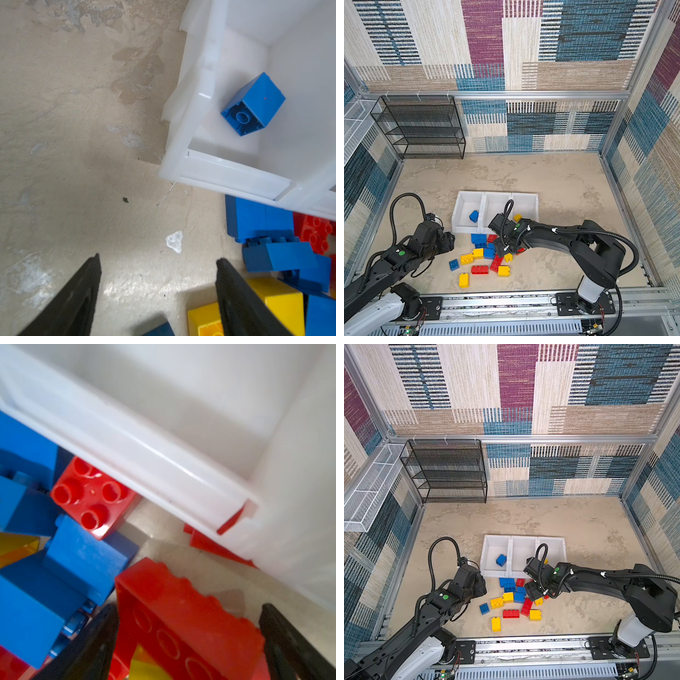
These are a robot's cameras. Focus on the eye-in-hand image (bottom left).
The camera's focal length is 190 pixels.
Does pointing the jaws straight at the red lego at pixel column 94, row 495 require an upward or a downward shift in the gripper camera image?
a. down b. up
b
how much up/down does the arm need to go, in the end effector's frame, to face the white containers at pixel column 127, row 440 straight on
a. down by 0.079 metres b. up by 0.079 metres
b
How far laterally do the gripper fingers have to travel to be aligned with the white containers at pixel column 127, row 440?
left by 0.019 metres
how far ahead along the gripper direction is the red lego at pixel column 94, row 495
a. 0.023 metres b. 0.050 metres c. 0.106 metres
a
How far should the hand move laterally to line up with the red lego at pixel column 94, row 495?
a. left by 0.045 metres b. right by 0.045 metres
a
